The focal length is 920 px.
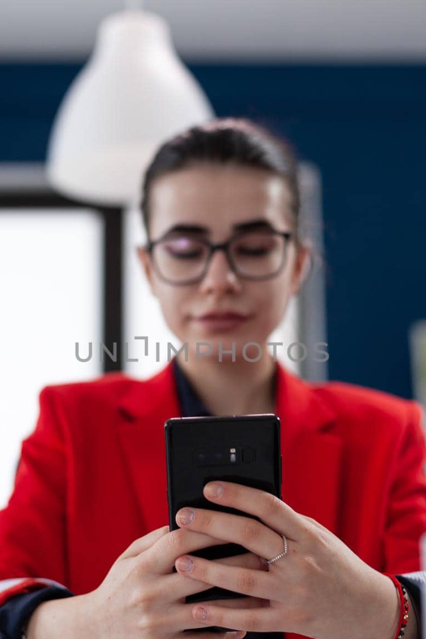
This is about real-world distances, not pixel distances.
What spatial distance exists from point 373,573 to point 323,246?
2.30 m

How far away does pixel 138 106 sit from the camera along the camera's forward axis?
1545 millimetres

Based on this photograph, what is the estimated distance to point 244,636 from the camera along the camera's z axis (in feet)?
2.31

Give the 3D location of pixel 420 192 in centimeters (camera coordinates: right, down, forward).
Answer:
(72, -44, 321)

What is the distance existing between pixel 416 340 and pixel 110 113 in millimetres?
1735

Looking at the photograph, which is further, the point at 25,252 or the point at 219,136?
the point at 25,252

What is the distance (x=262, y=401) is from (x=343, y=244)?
87.7 inches

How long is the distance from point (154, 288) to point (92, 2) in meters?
2.03

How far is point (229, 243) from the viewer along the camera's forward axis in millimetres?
953

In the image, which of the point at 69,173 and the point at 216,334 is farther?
the point at 69,173

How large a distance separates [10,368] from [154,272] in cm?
212

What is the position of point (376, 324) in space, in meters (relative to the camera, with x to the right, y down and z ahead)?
(0.55, 0.02, 3.12)

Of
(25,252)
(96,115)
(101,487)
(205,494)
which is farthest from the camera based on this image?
(25,252)

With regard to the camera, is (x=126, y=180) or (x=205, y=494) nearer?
(x=205, y=494)

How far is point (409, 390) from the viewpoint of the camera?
3062 millimetres

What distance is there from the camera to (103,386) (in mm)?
1049

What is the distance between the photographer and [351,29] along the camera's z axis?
9.86ft

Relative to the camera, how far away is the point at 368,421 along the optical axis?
1.04 meters

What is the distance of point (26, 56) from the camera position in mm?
3159

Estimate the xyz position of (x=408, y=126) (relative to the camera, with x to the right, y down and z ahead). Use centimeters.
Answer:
(68, -67, 323)

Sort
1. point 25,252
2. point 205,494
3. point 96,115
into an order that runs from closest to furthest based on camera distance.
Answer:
point 205,494 → point 96,115 → point 25,252

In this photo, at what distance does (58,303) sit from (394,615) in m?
2.51

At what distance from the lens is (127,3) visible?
2.81 meters
